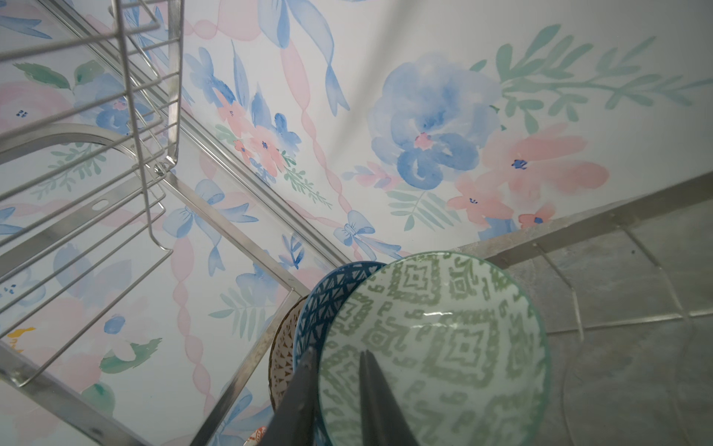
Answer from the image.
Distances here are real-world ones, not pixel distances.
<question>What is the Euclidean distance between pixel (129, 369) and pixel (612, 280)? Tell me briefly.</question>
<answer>It comes to 65.0 centimeters.</answer>
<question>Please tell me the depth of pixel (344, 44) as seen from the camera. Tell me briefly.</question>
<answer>Around 27.4 centimeters.</answer>
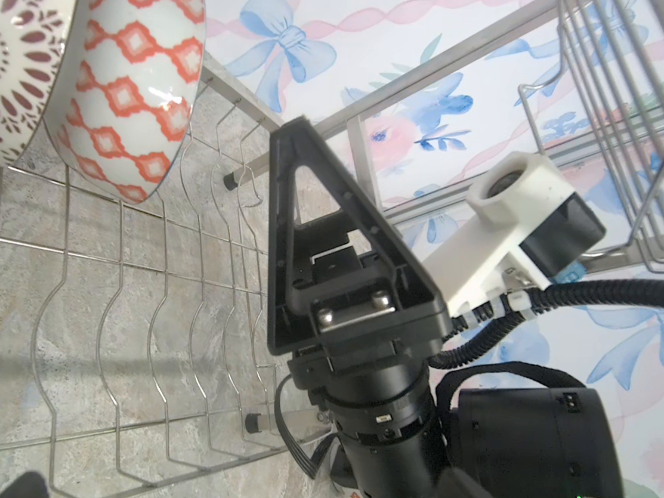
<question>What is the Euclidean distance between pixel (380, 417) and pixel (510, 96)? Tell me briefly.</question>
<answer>It comes to 60.6 centimeters.</answer>
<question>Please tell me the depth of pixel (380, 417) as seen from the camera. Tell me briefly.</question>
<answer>Around 21.2 centimeters.</answer>
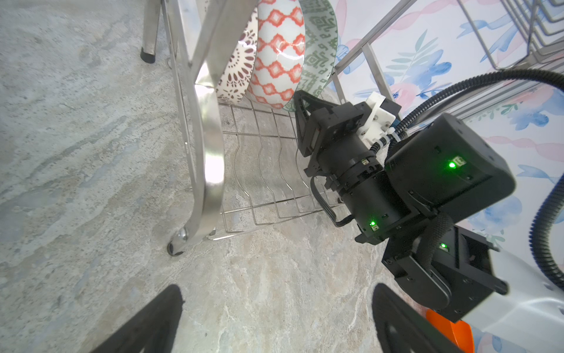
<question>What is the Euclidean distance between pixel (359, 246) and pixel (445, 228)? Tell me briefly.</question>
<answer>It comes to 24.9 centimeters.</answer>
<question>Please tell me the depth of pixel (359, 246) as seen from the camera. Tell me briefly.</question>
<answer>Around 39.5 centimeters.</answer>
